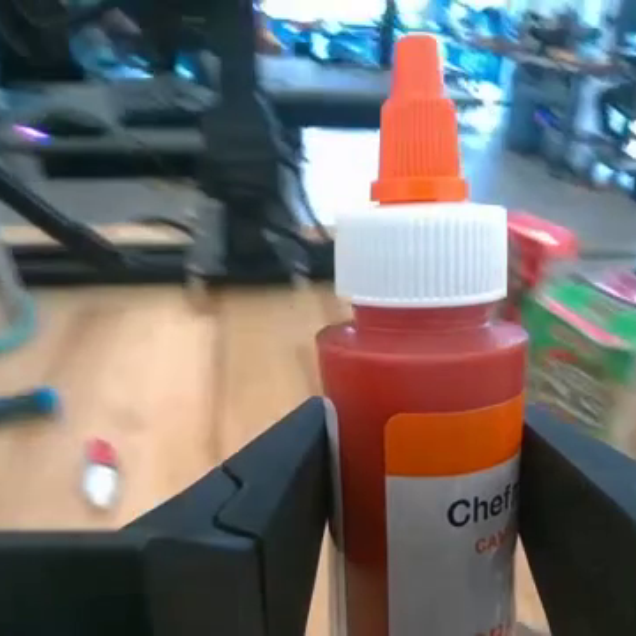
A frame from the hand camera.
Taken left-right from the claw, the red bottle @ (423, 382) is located 0.4cm left.
